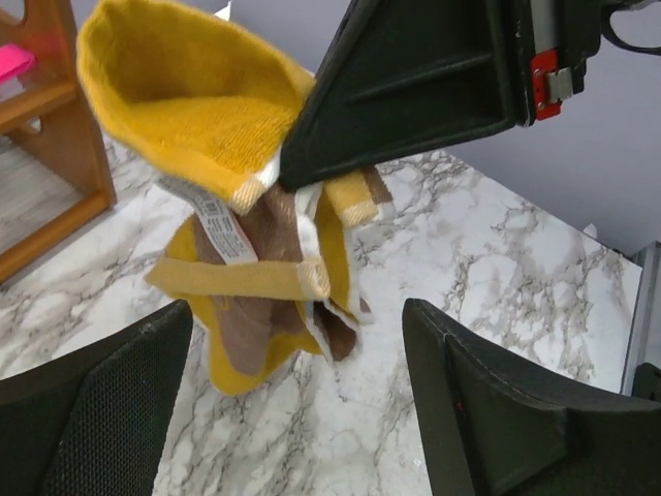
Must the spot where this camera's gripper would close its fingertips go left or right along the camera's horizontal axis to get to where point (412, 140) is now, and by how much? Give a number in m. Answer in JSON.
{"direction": "right", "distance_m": 0.040}

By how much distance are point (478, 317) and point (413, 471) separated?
0.612 ft

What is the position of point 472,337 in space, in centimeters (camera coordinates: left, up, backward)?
(-3.4, -2.2, -10.9)

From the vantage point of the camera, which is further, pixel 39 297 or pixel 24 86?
pixel 39 297

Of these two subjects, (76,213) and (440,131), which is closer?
(440,131)

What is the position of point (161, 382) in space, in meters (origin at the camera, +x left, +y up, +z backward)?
(0.045, -0.036, -0.116)

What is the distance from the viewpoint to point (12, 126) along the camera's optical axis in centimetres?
31.1

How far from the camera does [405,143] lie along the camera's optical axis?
0.158 meters

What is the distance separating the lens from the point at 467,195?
61.3 cm

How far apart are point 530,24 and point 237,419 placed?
35.7 centimetres

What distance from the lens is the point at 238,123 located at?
155mm

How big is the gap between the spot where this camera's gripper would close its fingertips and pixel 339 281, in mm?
48

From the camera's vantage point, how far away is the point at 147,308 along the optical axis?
41.6cm

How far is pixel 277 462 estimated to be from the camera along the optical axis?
14.50 inches

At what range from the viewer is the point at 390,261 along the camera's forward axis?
1.696 feet

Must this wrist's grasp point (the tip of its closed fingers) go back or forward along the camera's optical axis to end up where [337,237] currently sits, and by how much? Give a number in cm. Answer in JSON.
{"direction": "forward", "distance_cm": 3.8}

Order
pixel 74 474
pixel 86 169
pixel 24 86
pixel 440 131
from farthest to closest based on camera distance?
pixel 86 169
pixel 24 86
pixel 440 131
pixel 74 474

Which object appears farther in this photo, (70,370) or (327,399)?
(327,399)

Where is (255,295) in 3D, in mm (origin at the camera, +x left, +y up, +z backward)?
(30, -19, -177)

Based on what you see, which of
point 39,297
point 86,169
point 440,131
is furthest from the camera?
point 86,169

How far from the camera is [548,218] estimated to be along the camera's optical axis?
626mm

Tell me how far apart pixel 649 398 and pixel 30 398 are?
58.7 centimetres

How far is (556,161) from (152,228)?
0.530 metres

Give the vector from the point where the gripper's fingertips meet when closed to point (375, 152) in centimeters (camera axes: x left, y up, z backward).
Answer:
(-2.7, 5.4, -1.0)

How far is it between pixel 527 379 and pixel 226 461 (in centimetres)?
33.9

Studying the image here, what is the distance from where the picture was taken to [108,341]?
4.04 inches

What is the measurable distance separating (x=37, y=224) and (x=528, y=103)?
0.463 metres
